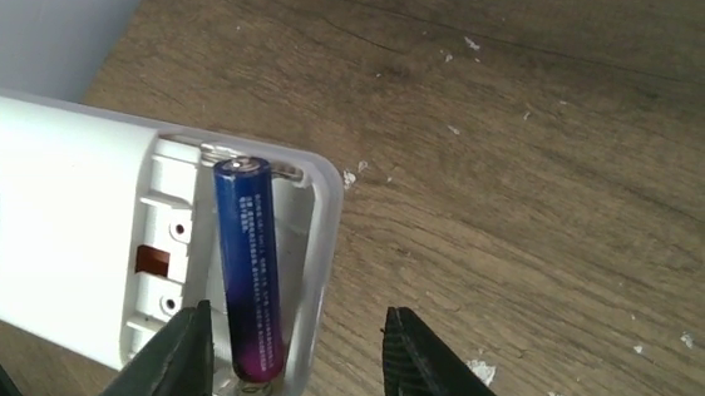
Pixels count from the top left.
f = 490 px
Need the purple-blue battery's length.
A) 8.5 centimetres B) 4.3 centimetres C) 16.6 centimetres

B)

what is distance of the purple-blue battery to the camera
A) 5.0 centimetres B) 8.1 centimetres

B)

